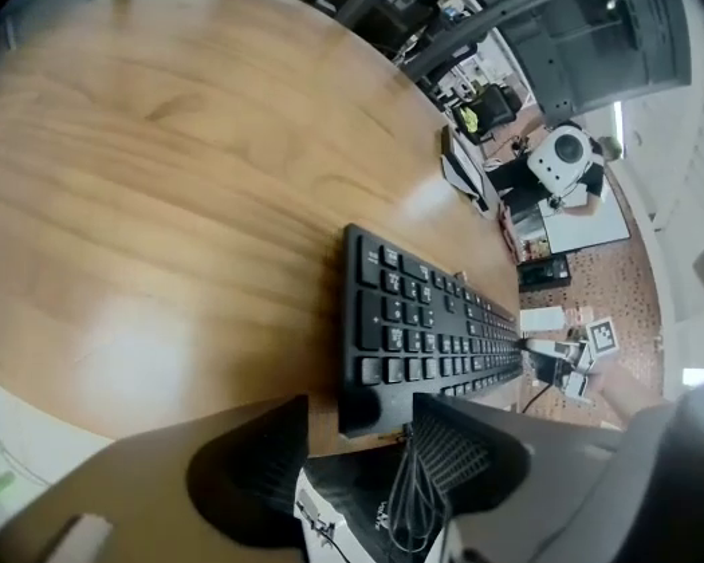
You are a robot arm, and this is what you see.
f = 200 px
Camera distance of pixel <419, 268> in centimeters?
13.3

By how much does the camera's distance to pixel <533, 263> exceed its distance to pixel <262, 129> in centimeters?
233.9

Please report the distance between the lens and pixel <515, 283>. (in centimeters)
46.5

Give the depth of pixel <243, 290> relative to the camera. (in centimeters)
10.1

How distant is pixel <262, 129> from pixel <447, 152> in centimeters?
29.8

